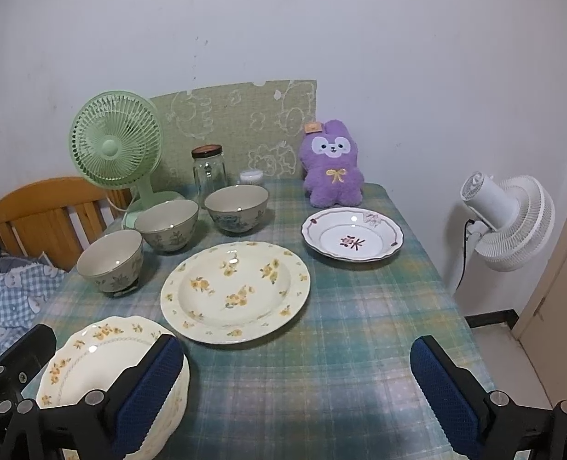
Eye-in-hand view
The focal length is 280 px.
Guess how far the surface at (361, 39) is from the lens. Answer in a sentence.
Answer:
Measured from the camera, the surface at (361, 39) is 56.2 centimetres away.
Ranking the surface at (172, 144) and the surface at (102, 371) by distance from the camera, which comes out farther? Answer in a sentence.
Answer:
Out of the surface at (172, 144) and the surface at (102, 371), the one further from the camera is the surface at (172, 144).
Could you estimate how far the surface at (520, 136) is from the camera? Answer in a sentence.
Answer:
The surface at (520, 136) appears at a camera distance of 63.6 centimetres.
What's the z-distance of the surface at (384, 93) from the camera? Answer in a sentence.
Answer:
From the look of it, the surface at (384, 93) is 63.2 centimetres from the camera.
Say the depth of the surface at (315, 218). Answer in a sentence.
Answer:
From the lens, the surface at (315, 218) is about 52.3 centimetres away.
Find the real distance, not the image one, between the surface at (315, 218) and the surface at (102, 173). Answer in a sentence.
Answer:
The direct distance between the surface at (315, 218) and the surface at (102, 173) works out to 44.3 centimetres.
